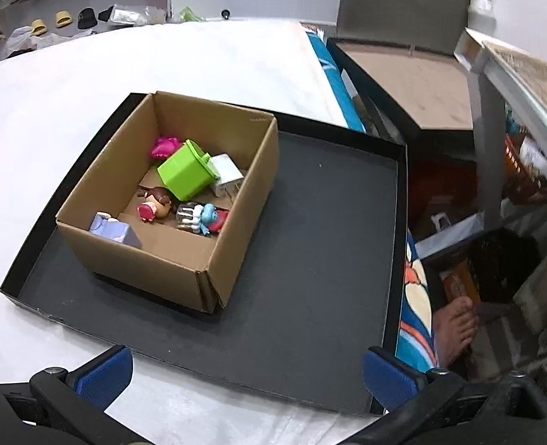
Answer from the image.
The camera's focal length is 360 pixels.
The red-and-brown doll seen at (154, 205) sits 39 centimeters from the camera.
The green cube seen at (184, 172) sits 38 centimeters from the camera.
The magenta toy seen at (165, 146) sits 43 centimeters from the camera.
The white plug adapter seen at (225, 169) sits 43 centimeters from the camera.
The brown cardboard box seen at (159, 267) sits 29 centimeters from the camera.
The spot at pixel (238, 300) sits 37 centimeters from the camera.
